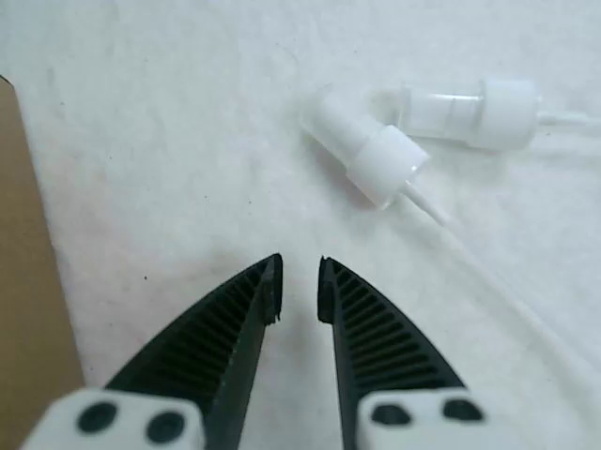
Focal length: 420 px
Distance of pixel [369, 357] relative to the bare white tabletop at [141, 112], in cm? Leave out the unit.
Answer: 13.3
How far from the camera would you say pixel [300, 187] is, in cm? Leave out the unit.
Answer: 15.6
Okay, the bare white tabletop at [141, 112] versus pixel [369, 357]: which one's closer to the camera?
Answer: pixel [369, 357]
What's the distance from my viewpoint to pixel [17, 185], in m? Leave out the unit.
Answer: 0.150
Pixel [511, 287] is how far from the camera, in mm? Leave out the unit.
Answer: 142
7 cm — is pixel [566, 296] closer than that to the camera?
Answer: nope
